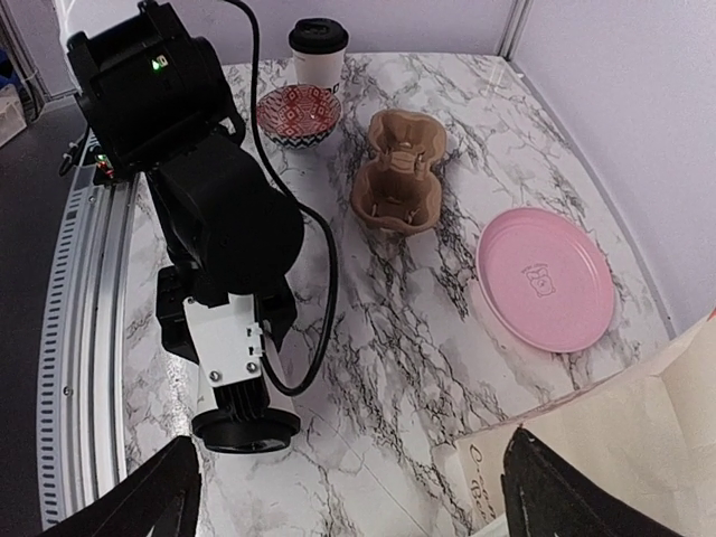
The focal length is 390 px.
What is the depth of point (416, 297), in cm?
42.7
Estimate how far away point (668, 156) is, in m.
0.41
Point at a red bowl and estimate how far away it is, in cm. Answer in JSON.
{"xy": [299, 114], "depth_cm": 54.0}
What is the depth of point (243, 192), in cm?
16.8
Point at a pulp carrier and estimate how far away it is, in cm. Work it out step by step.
Pixel: (396, 173)
Endpoints: (366, 163), (438, 179)
Apparent span = √((438 - 366)² + (179 - 163)²) = 74 px
Real span ≈ 9.1 cm
Distance from the camera = focal length · real span / apparent span = 390 · 9.1 / 74 = 48.0 cm
